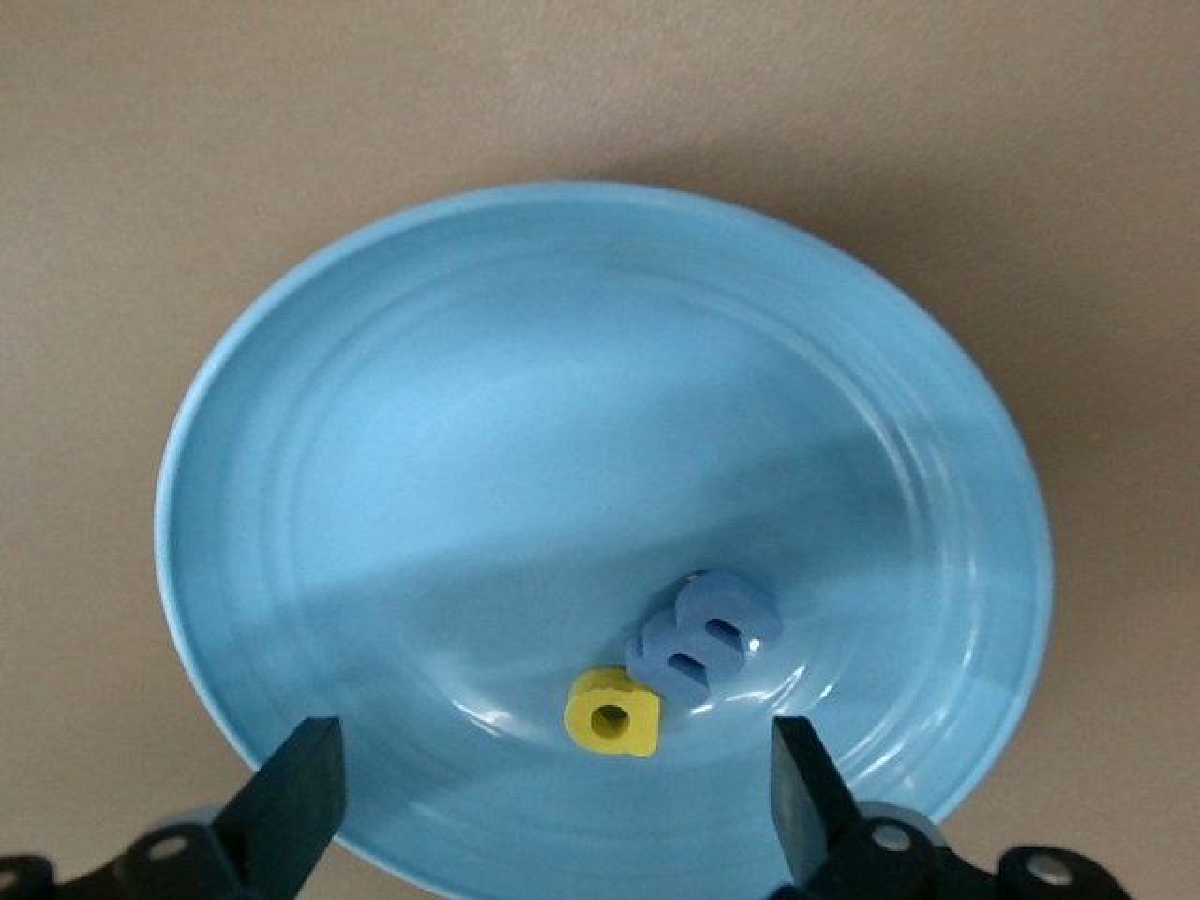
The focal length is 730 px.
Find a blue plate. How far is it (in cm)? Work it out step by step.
Location: (469, 450)
Endpoints: (156, 541), (1049, 541)
Span in pixels = 1049 - 156 = 893 px
True span: about 18.7 cm
Distance from the camera = focal length * true span / span in pixels = 730 * 18.7 / 893 = 15.3 cm
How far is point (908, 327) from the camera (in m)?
0.130
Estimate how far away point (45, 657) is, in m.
0.212
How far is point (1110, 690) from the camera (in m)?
0.190
